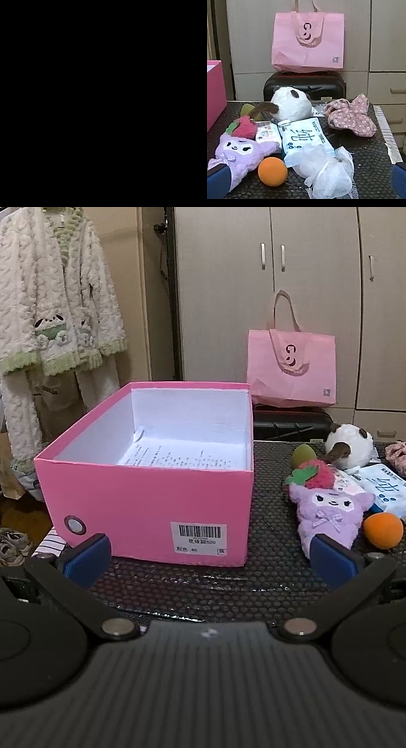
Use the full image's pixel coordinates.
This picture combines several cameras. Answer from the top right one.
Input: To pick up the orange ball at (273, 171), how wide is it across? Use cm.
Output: I'd put it at 4cm.
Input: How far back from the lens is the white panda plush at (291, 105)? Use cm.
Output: The camera is 45cm from the white panda plush at (291, 105).
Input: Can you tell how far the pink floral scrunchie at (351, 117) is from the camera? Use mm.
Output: Approximately 426mm.
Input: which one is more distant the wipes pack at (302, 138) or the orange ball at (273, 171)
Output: The wipes pack, I'd say.
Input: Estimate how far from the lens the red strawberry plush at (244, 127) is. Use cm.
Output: I'd say 40cm.
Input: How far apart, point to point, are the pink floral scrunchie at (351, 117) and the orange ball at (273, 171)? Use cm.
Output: Around 17cm, point to point.
